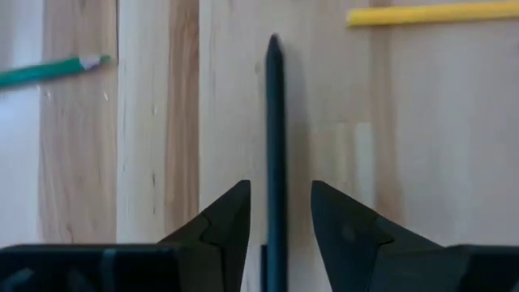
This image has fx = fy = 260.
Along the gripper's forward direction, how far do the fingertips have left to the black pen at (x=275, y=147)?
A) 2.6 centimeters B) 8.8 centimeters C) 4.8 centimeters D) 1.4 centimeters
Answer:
A
